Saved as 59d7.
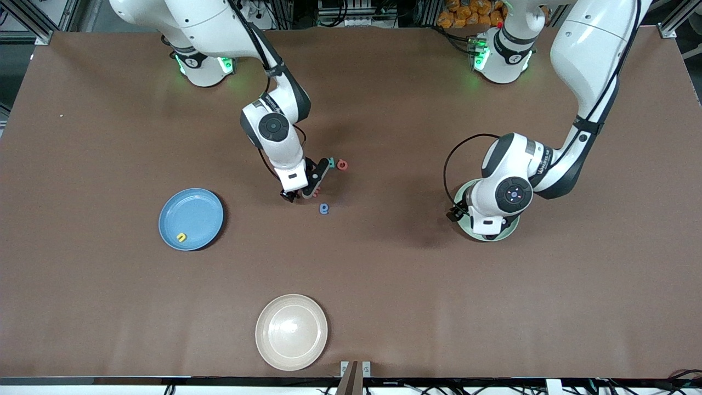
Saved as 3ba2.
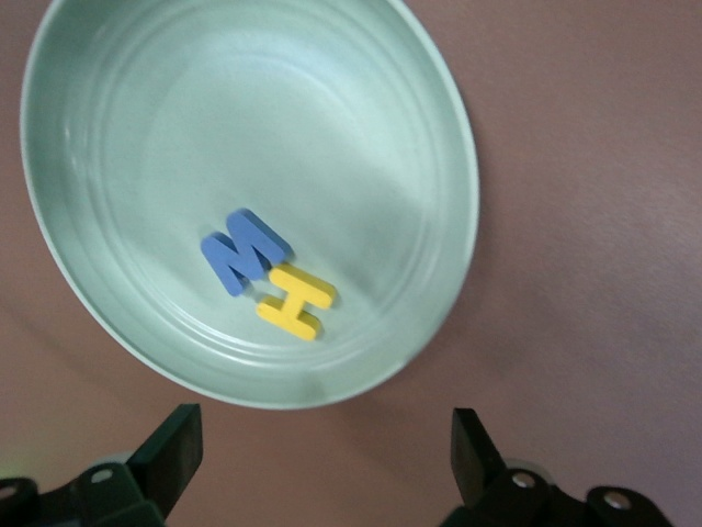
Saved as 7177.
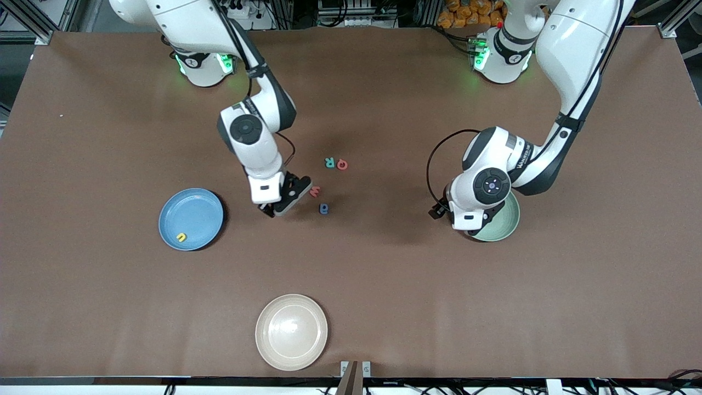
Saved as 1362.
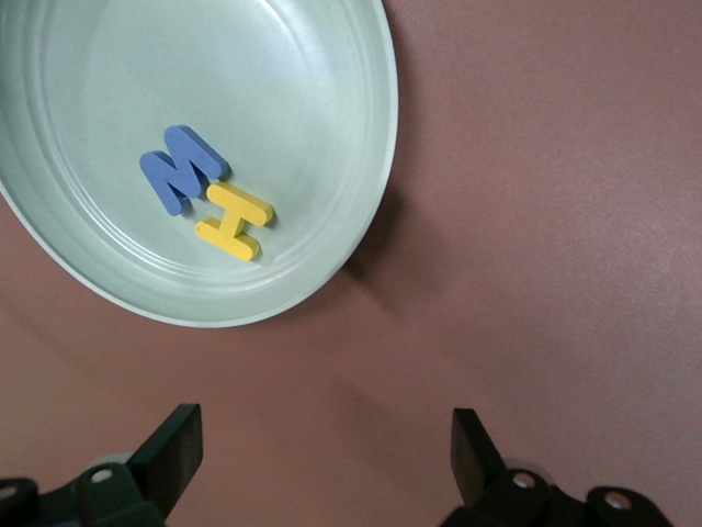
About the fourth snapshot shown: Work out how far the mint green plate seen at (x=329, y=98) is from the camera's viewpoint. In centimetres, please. Approximately 18.2 cm.
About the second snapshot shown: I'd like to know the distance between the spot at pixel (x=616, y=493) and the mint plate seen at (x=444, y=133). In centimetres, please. It comes to 12.1 cm.
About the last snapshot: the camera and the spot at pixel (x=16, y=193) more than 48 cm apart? No.
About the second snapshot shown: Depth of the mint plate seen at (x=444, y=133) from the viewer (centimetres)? 15.7 cm.
